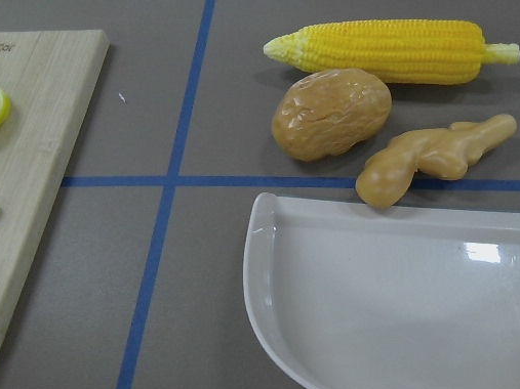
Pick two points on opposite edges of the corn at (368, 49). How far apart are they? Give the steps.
Physical size: about 21.1 cm
Opposite edges: (264, 46), (519, 54)
Apparent size = sqrt((519 - 264)^2 + (54 - 46)^2) = 255 px
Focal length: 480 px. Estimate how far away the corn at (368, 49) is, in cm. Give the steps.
Depth = focal length * physical size / apparent size = 480 * 21.1 / 255 = 39.7 cm
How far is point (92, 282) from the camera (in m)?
0.35
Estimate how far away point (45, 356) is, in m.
0.33
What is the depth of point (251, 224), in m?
0.34
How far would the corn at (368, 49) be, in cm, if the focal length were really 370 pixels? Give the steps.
Depth = focal length * physical size / apparent size = 370 * 21.1 / 255 = 30.6 cm
